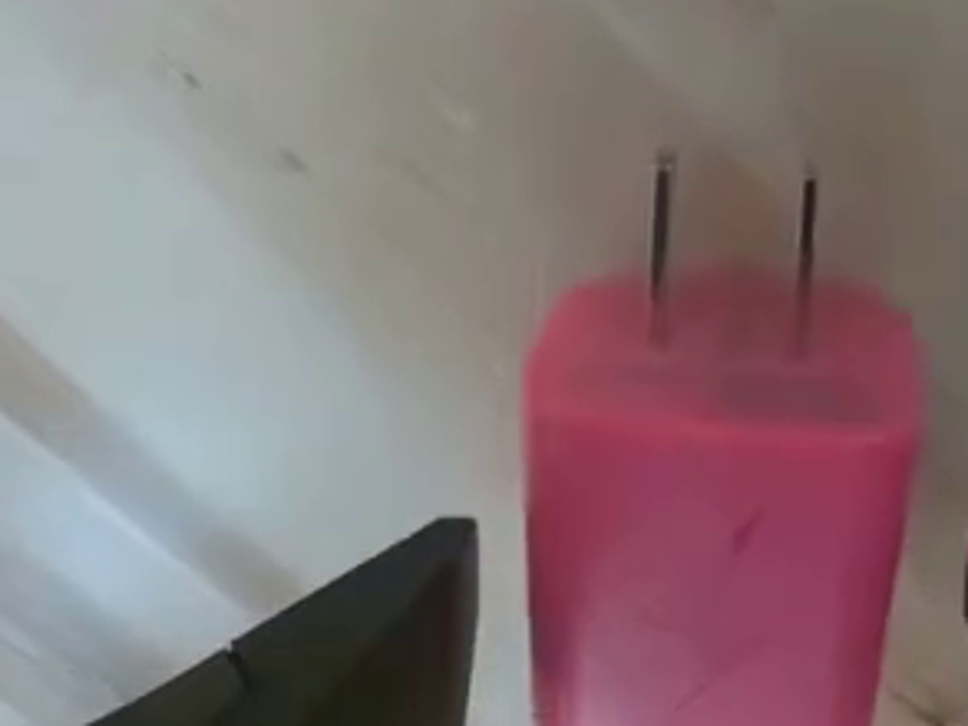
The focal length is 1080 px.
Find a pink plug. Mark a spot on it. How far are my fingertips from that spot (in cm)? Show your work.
Where the fingertips would meet: at (731, 555), depth ≈ 10.9 cm
Pink plug: at (721, 387), depth ≈ 9.2 cm
Ahead = object depth - fingertip depth = 9.2 - 10.9 = -1.7 cm
Right of the fingertips ≈ -0.2 cm
Down from the fingertips ≈ -1.7 cm
Straight-line distance = √(ahead² + right² + down²) = √((-1.7)² + (-0.2)² + (-1.7)²) = 2.4 cm
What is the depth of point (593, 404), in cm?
9.0
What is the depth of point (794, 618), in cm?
9.3
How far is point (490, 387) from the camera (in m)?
0.122
